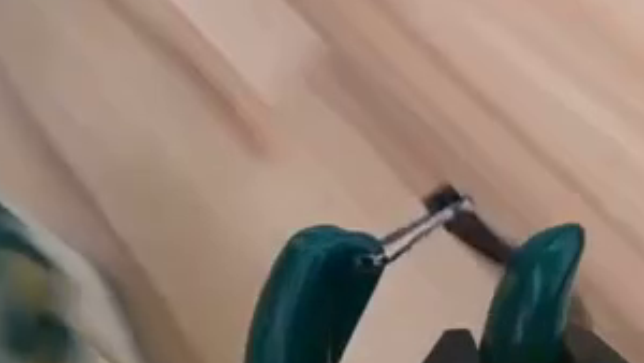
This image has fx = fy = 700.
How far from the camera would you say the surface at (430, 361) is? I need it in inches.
3.4 in

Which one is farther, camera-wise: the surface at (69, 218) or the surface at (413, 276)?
the surface at (69, 218)

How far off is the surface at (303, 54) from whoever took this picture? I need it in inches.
13.6 in

